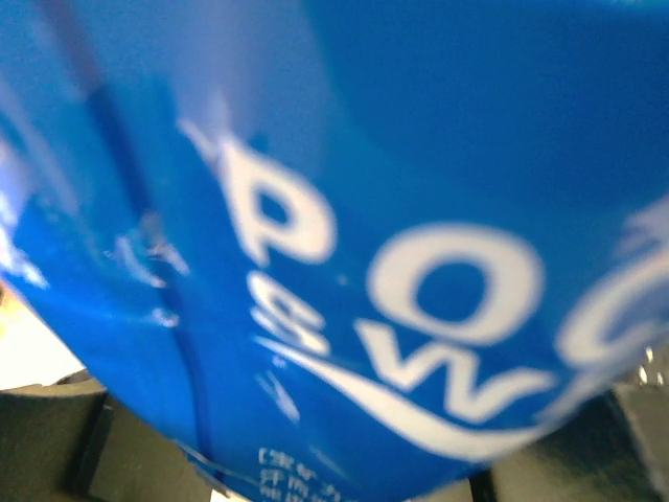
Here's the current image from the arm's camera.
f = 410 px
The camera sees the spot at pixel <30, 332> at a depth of 0.300 m.
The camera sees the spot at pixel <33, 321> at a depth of 0.302 m.
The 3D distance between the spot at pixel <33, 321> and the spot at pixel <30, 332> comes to 0.008 m.
